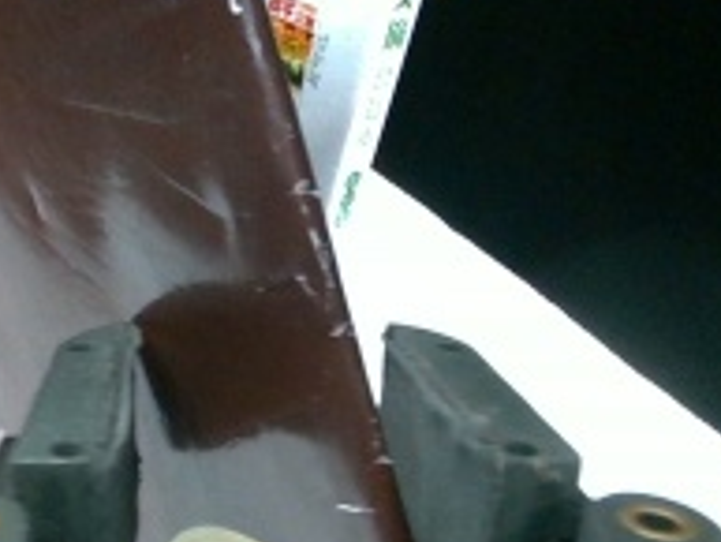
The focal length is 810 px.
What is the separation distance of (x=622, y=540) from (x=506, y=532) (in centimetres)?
1.2

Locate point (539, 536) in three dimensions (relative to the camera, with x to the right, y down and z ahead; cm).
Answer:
(1.7, 2.5, 8.0)

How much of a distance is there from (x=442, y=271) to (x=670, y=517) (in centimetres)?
47.0

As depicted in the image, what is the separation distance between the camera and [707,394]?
541mm

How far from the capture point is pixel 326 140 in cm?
27.0

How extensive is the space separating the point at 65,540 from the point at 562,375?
445mm

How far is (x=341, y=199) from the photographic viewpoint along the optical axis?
0.931 ft

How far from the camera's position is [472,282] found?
21.32 inches

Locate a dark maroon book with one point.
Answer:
[20,166]

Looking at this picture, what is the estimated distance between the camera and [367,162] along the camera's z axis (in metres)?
0.280

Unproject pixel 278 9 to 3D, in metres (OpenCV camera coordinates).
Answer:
(-0.027, -0.084, 0.268)

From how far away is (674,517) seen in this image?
76 millimetres

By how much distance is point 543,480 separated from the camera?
0.079m

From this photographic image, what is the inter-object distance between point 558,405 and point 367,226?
0.594ft

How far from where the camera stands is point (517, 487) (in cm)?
7.9
